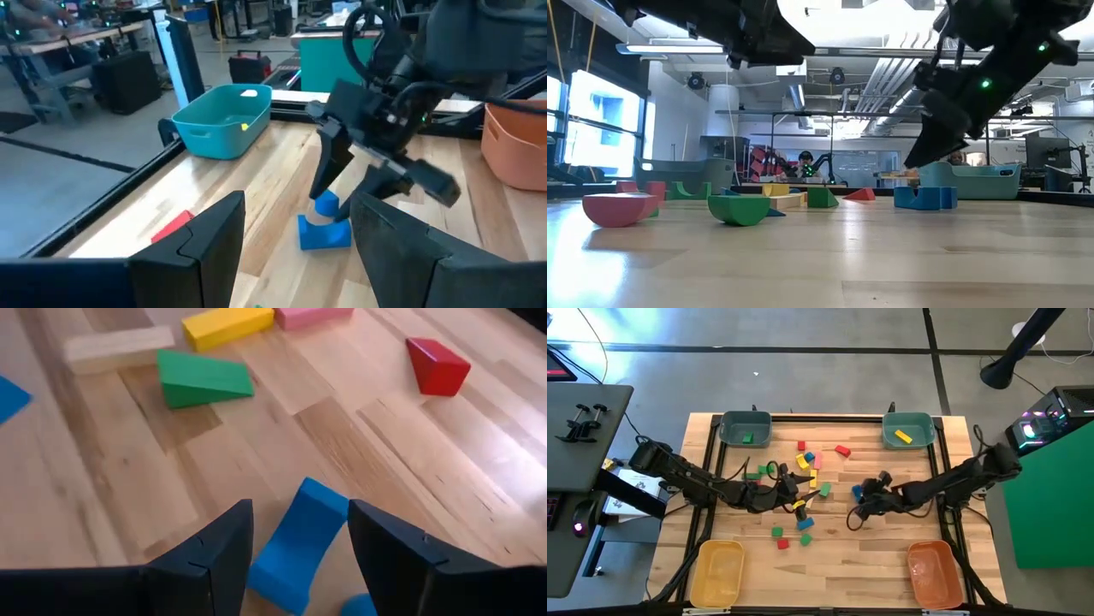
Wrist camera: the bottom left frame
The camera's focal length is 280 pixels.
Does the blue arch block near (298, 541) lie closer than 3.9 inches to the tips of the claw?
yes
